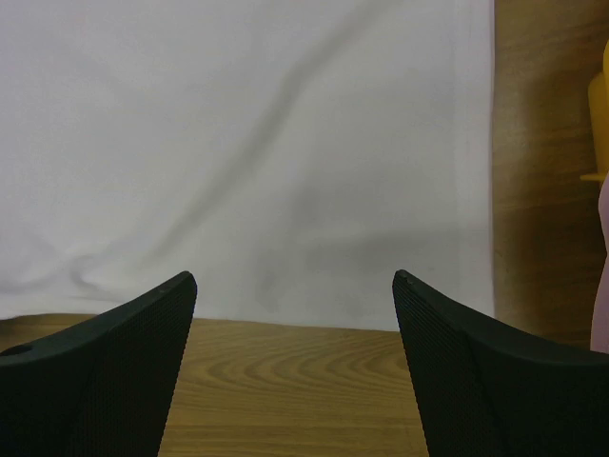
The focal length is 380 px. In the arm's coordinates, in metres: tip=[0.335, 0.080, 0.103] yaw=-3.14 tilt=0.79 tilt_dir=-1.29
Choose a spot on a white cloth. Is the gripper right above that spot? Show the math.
White cloth: at (247, 143)
Going straight down, the gripper lands at: (335, 244)
Error right in the picture ≈ -0.057 m
Error up in the picture ≈ 0.064 m
Picture right, in the arm's axes = (cos(yaw), sin(yaw)) = (cos(-3.14), sin(-3.14)) = (-1.000, -0.002)
Picture up, in the arm's axes = (-sin(yaw), cos(yaw)) = (0.002, -1.000)
Move = error right × picture right + error up × picture up = -0.057 × (-1.000, -0.002) + 0.064 × (0.002, -1.000) = (0.057, -0.064) m
New position = tip + move = (0.335, 0.080) + (0.057, -0.064) = (0.392, 0.016) m
Distance to move = √(0.057² + (-0.064)²) = 0.086 m
Lined up (within 0.02 m)? 0.086 ≥ 0.02, so no
